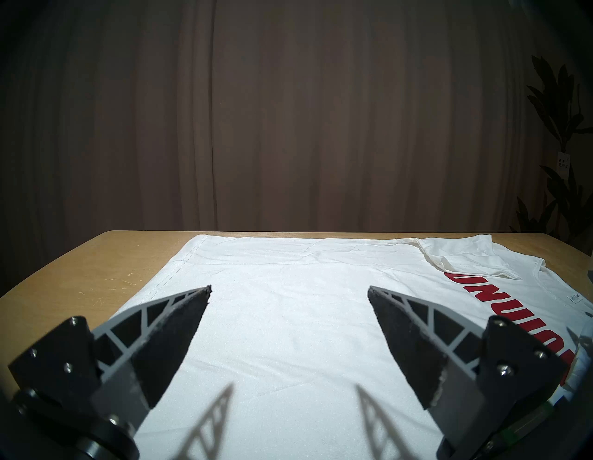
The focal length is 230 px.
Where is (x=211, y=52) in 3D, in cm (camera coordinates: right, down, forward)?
(-32.8, -71.2, 80.8)

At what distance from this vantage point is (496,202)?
1.018 metres

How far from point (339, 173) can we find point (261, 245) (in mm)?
670

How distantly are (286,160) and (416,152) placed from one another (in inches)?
22.28

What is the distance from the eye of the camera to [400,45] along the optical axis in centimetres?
81.0

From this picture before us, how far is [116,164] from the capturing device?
903 millimetres

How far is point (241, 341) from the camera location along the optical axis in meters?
0.190

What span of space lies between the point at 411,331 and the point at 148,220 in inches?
45.46

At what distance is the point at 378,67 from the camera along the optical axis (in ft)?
2.740

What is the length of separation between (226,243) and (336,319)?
244 millimetres

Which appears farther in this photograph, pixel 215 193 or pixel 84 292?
pixel 215 193

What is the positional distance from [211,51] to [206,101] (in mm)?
206

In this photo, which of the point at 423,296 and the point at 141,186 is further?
the point at 141,186

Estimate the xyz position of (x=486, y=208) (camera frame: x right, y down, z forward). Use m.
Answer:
(0.994, -0.105, 1.026)

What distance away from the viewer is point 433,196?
0.996 m

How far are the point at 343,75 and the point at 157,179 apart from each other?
89.4cm

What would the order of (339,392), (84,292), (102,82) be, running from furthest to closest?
1. (102,82)
2. (84,292)
3. (339,392)

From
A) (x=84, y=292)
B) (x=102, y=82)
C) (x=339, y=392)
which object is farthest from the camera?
(x=102, y=82)

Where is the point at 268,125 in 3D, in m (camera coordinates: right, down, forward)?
(-0.098, -0.419, 0.893)

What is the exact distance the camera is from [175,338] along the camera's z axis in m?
0.079

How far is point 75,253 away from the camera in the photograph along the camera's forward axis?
0.334m

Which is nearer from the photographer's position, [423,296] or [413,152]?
[423,296]

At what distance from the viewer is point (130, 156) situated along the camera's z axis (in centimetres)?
89.9
